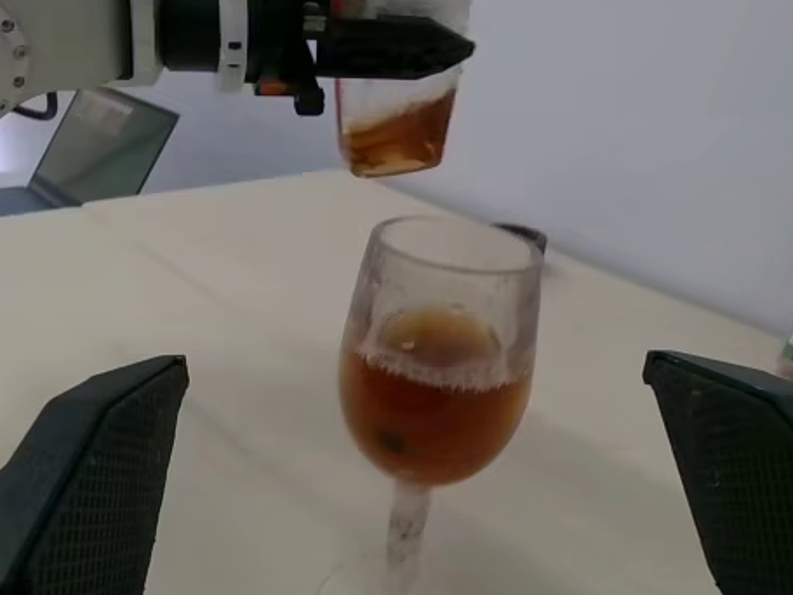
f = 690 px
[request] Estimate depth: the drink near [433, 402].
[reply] 21.6 cm
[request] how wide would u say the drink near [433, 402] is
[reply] 5.9 cm
